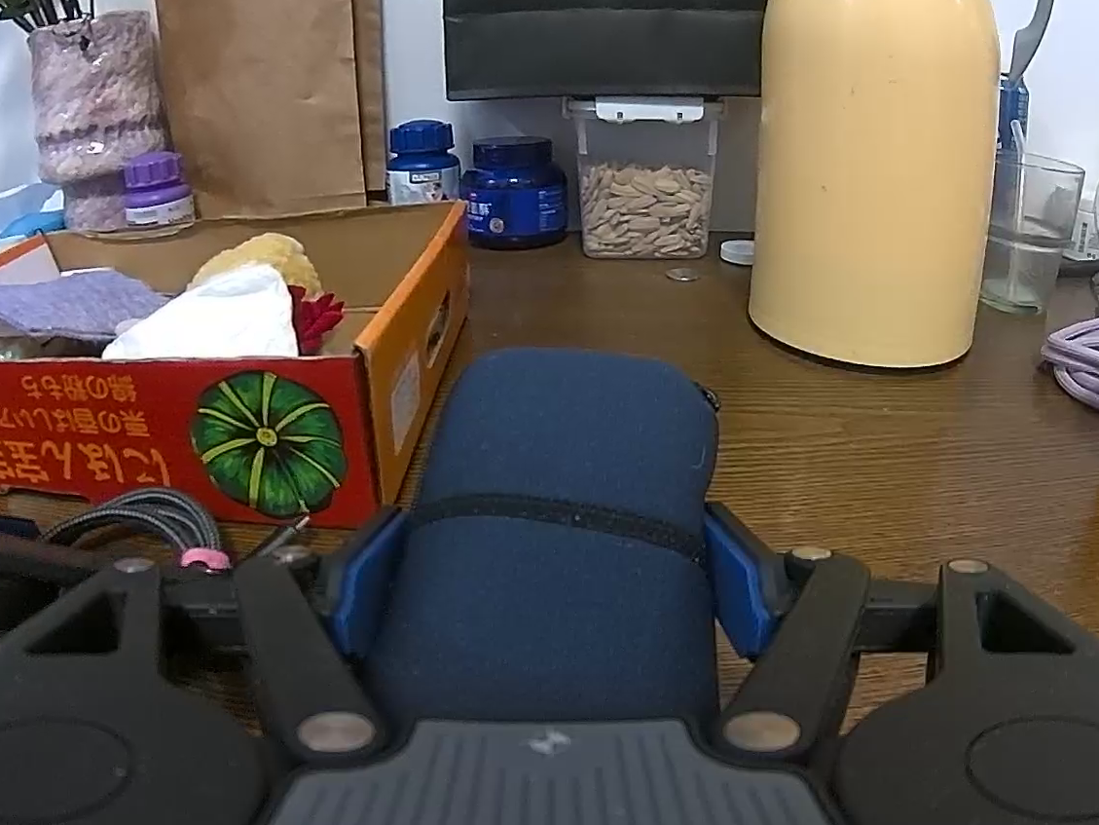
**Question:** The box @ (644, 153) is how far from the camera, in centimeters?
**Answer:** 51.8

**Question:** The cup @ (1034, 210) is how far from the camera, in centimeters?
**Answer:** 40.7

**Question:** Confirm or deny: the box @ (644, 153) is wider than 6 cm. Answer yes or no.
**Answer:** yes

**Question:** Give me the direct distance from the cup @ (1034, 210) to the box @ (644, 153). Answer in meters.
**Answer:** 0.287

